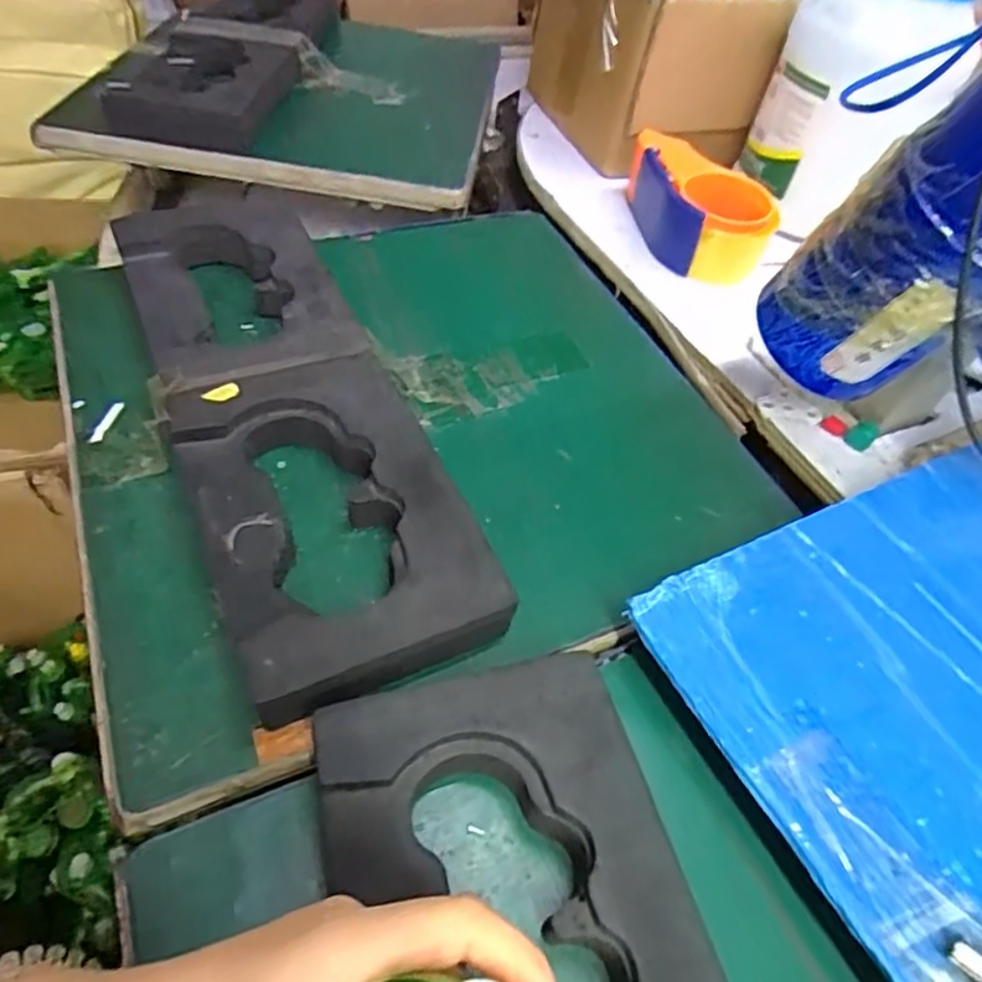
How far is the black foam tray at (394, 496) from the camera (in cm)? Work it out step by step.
Opposite edges: (277, 371), (397, 680)
Physical span ≈ 17.6 cm
Apparent span = √((397 − 277)² + (680 − 371)²) = 331 px
Focal length ≈ 700 px
Distance = focal length × physical span ÷ apparent span = 700 × 17.6 ÷ 331 = 37.2 cm
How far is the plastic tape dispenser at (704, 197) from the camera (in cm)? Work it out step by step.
Opposite edges: (628, 178), (764, 254)
Physical span ≈ 13.3 cm
Apparent span = √((764 − 628)² + (254 − 178)²) = 156 px
Distance = focal length × physical span ÷ apparent span = 700 × 13.3 ÷ 156 = 59.7 cm
